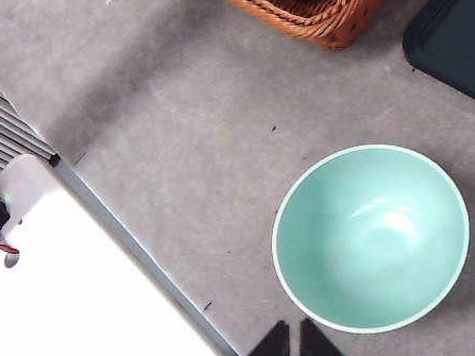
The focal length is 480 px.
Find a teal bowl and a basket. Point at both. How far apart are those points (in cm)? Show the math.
Teal bowl: pixel (370, 237), depth ≈ 34.4 cm
Basket: pixel (329, 22), depth ≈ 34.5 cm
Difference across the image ≈ 15.7 cm
Depth difference = 34.5 - 34.4 = 0.1 cm
Distance = √(difference across the image² + depth difference²) = √(15.7² + 0.1²) = 15.7 cm
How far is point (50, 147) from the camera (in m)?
0.502
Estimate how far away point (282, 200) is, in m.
0.383
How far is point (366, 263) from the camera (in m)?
0.339
